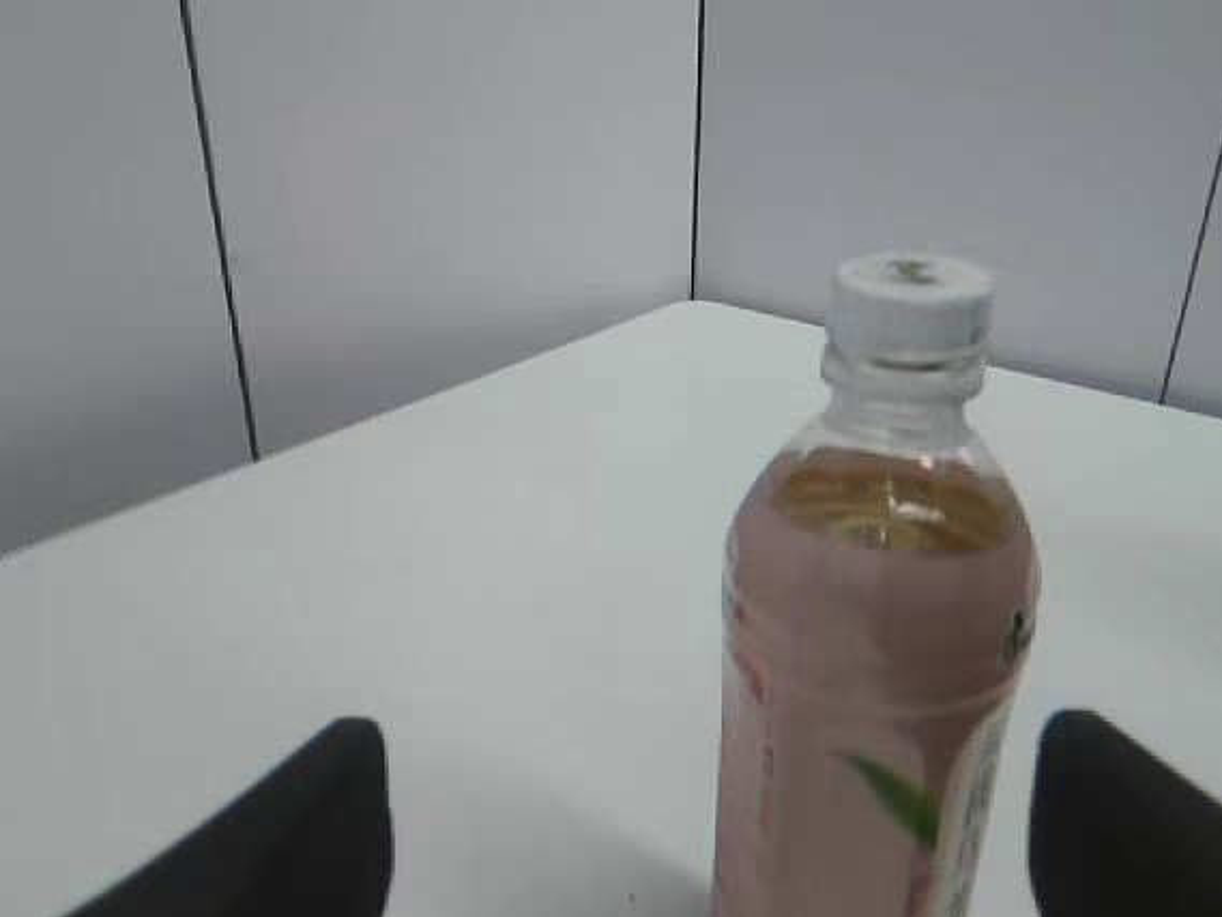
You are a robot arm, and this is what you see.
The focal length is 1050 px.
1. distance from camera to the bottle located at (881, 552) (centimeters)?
19.1 centimeters
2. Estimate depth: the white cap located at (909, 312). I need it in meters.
0.183 meters
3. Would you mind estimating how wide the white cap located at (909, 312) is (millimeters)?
28 millimeters
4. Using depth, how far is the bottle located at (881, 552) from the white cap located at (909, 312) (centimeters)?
4.3 centimeters
